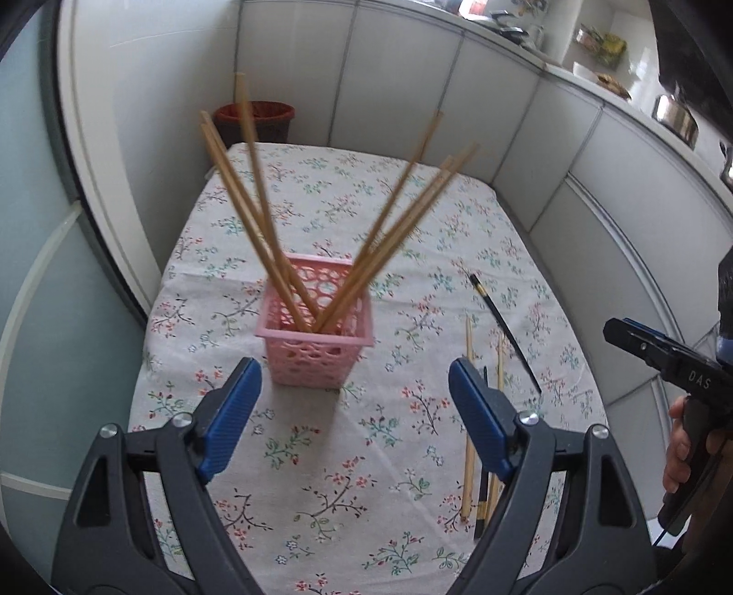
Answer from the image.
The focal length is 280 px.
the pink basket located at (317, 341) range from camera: 176 mm
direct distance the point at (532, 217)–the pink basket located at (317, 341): 1131 mm
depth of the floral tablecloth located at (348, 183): 473 mm
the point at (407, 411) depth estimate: 253 mm
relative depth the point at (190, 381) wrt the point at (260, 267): -101 mm
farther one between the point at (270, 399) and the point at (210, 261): the point at (210, 261)
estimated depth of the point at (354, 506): 184 mm
